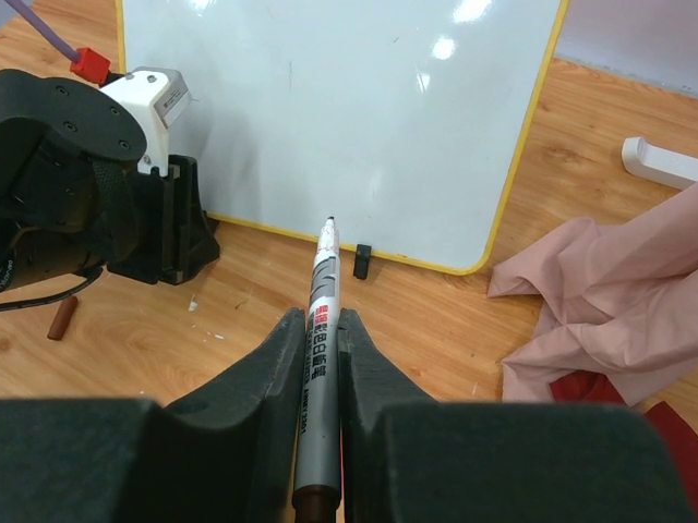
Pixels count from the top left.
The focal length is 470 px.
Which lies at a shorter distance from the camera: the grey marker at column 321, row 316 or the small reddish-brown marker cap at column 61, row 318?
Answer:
the grey marker
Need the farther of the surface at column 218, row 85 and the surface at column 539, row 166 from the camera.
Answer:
the surface at column 539, row 166
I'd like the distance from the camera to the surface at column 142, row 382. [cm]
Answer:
~40.1 centimeters
